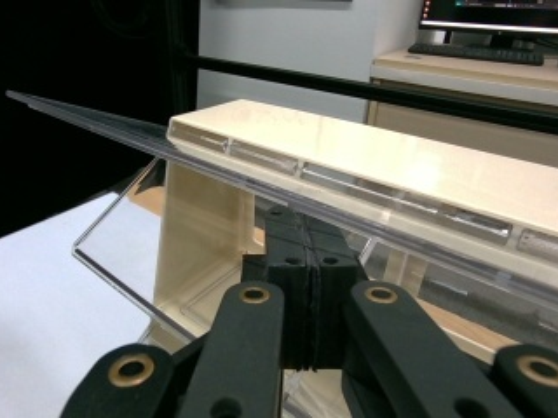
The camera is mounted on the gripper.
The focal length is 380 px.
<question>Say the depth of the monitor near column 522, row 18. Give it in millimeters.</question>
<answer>Close to 1301 mm.</answer>
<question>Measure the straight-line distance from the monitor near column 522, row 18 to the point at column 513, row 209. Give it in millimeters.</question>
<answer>Just about 1517 mm.</answer>
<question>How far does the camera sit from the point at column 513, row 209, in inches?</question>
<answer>Approximately 5 in.</answer>
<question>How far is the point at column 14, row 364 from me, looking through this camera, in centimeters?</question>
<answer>Estimated at 35 cm.</answer>
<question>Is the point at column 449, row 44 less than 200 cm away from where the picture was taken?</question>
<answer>Yep</answer>
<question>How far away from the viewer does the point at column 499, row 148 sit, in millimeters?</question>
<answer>Estimated at 1140 mm.</answer>
